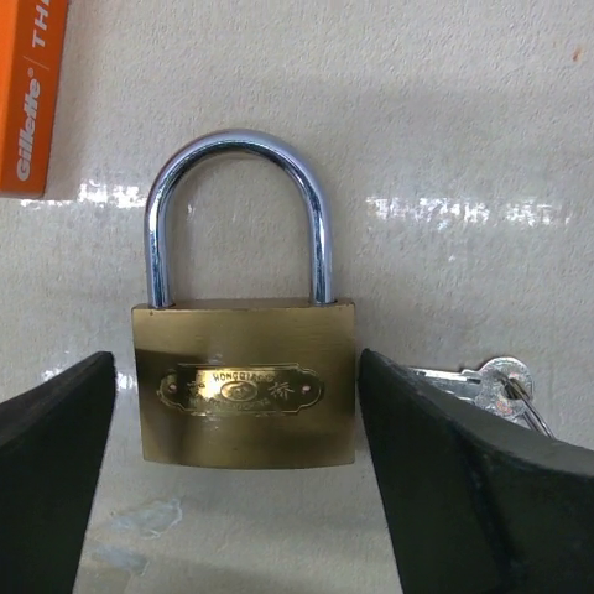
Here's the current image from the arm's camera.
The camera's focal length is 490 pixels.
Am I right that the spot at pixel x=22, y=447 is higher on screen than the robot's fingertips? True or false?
False.
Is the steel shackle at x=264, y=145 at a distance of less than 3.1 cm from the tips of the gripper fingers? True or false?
False.
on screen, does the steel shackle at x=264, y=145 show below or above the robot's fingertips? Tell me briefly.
The steel shackle at x=264, y=145 appears above the robot's fingertips in the picture.
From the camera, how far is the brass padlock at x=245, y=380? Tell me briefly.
About 14.2 cm.
